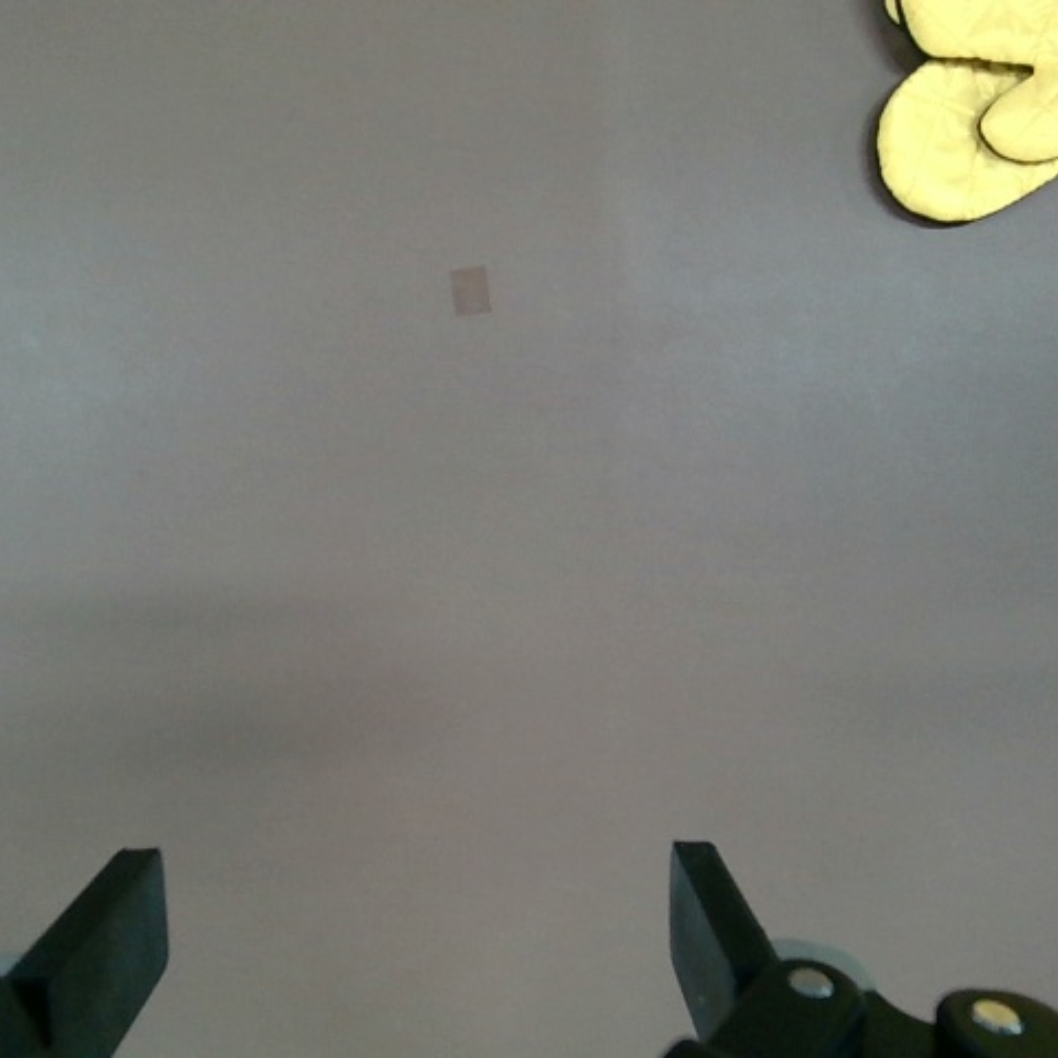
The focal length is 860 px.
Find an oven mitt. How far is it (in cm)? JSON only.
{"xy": [942, 170], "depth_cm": 52.1}
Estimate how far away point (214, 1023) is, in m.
0.62
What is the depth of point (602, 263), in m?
0.55
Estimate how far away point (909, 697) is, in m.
0.57
